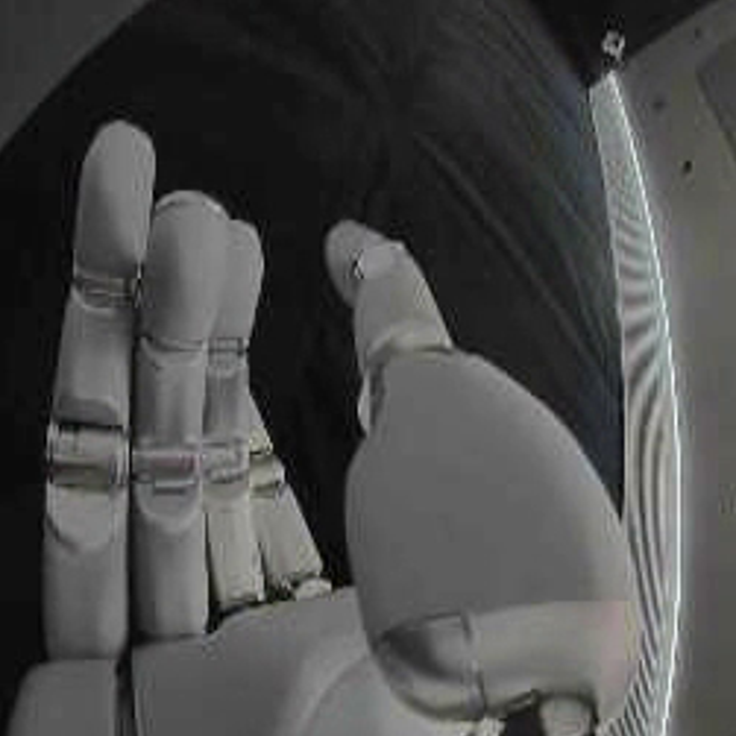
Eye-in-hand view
Depth ordering question: the spot at (57, 27) in front of the spot at (13, 42) relative to the camera? Write 1 for yes and 0 for no.
0

How much distance separates the camera from the spot at (45, 89), in cm?
20.1

How far off is the spot at (259, 130) from the spot at (45, 89), in cm?
45.1

